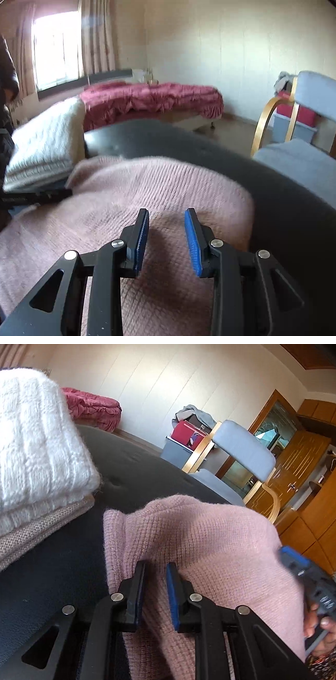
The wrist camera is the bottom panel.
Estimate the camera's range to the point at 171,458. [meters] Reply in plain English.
The point at 171,458 sits about 2.0 meters away.

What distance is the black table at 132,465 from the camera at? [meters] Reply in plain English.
I'd estimate 0.3 meters.

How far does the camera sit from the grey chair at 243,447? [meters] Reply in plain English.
Estimated at 0.9 meters.

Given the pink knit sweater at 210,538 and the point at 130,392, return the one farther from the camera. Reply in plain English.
The point at 130,392 is further.

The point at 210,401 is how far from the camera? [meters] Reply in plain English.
Roughly 1.9 meters from the viewpoint.

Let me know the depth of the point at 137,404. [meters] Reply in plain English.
Close to 2.0 meters.

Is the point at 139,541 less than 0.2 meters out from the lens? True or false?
true

